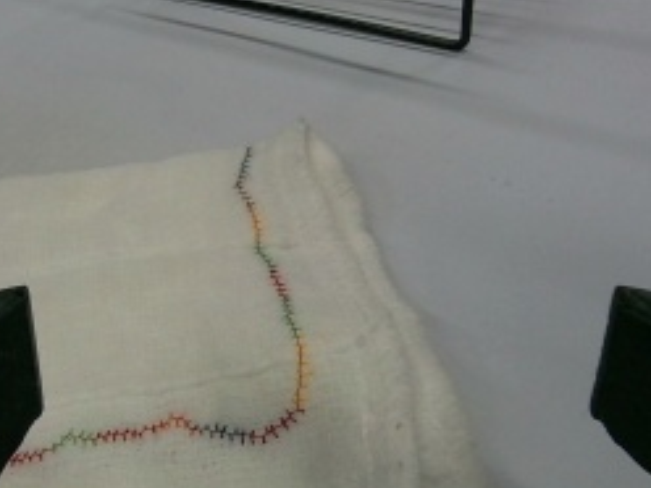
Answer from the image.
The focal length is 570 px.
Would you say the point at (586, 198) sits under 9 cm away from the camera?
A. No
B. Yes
A
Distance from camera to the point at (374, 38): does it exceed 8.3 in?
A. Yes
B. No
A
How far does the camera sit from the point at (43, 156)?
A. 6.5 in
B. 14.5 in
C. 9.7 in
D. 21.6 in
C
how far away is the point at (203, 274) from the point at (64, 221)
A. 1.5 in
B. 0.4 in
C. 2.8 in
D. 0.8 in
C
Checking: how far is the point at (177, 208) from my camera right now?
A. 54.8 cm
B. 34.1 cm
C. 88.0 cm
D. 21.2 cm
D
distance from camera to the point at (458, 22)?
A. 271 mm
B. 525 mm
A
